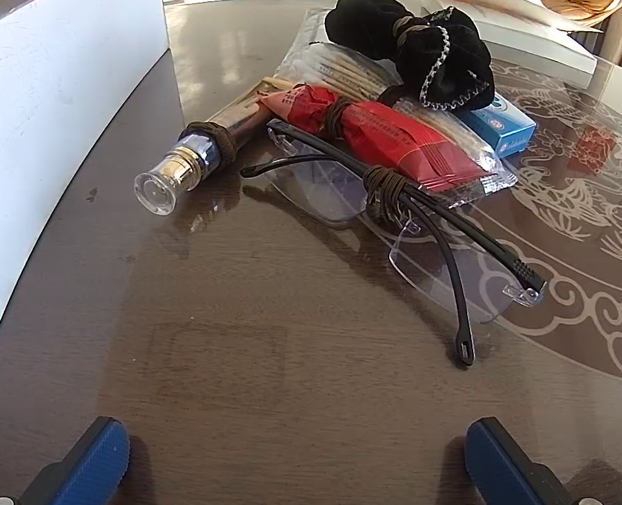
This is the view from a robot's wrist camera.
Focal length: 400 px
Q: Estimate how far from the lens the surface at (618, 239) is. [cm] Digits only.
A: 17.5
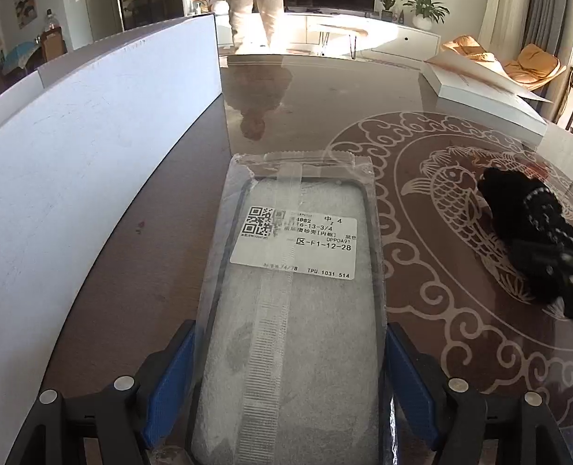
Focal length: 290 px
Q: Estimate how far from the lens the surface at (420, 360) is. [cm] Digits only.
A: 7.8
